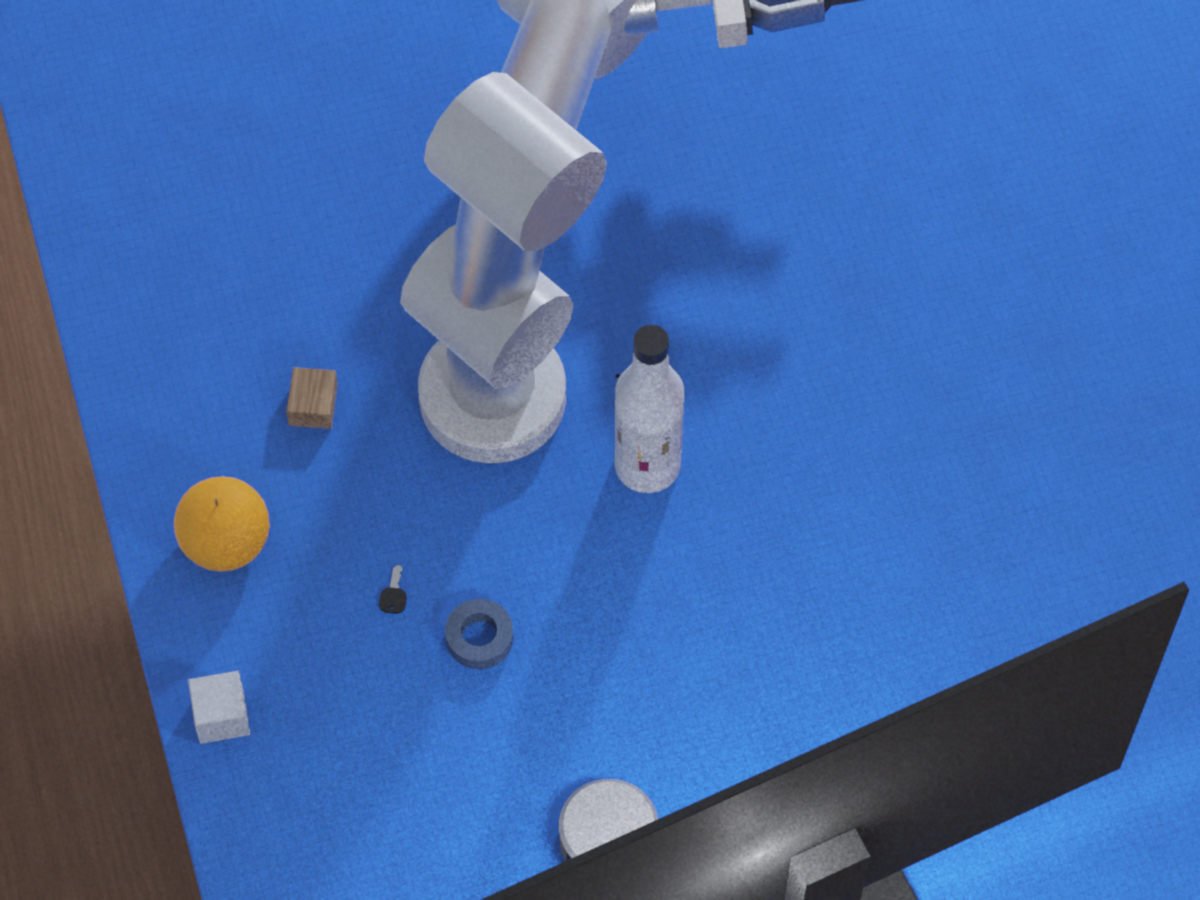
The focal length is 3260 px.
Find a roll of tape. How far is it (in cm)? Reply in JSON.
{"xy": [474, 615], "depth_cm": 286.8}
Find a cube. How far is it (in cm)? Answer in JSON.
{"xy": [219, 707], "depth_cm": 279.8}
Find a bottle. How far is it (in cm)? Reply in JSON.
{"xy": [649, 415], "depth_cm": 281.1}
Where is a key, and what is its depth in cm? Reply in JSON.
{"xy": [393, 595], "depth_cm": 289.0}
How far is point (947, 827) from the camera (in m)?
2.614
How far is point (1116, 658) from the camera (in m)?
2.440
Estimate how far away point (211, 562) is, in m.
2.858
